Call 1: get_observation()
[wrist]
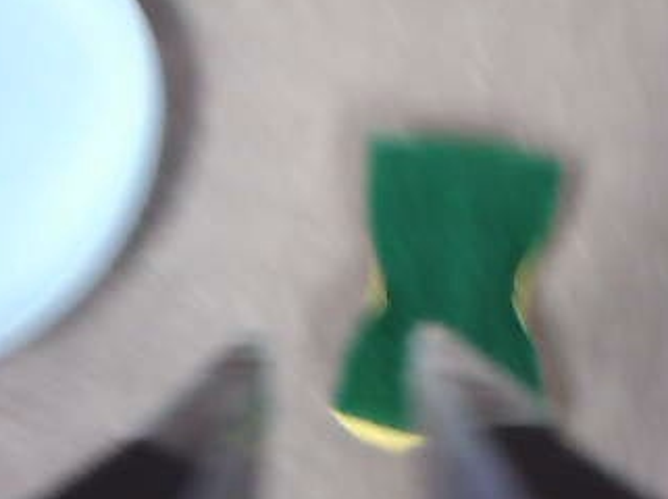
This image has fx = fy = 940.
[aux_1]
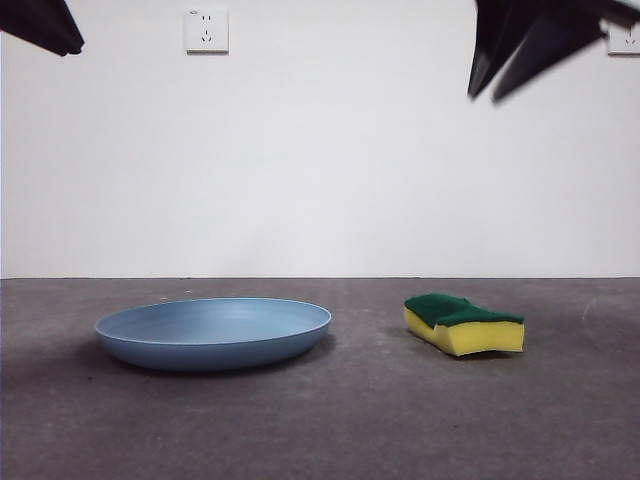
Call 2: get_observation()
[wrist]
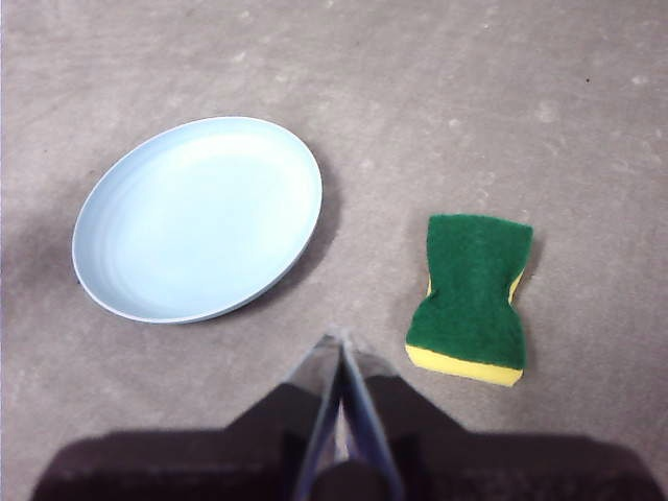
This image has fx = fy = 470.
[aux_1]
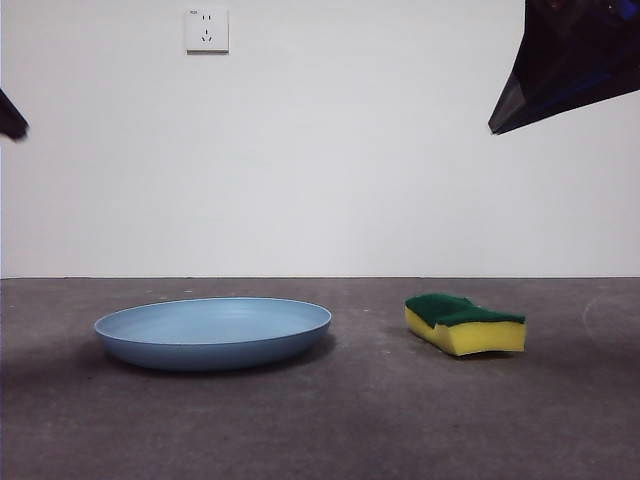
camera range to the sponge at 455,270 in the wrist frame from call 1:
30.7 centimetres
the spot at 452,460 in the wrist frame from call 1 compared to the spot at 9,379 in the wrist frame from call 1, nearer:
the spot at 452,460 in the wrist frame from call 1
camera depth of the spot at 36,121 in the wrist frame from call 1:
36.7 centimetres
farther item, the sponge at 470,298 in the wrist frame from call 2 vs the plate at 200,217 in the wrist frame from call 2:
the plate
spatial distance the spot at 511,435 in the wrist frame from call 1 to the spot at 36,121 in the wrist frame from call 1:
30.7 centimetres
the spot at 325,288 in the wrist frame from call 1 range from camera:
34.6 centimetres
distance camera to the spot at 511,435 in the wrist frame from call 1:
10.1 centimetres
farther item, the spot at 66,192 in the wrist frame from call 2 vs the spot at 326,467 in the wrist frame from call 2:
the spot at 66,192 in the wrist frame from call 2
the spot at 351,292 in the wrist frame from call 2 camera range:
33.7 centimetres
